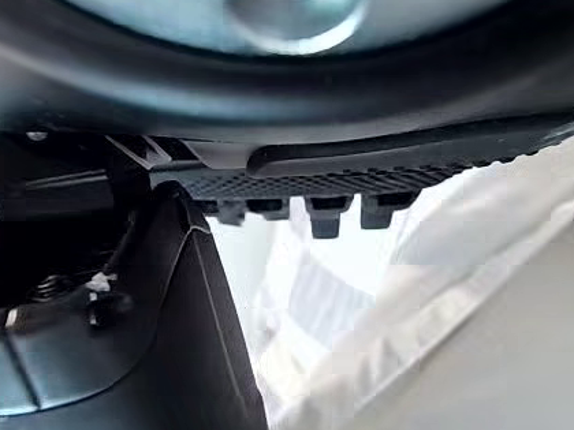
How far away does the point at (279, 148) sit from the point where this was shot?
7.1cm

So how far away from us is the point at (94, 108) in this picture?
5.4cm

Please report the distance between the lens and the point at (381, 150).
7.1cm

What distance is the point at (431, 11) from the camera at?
5.2cm

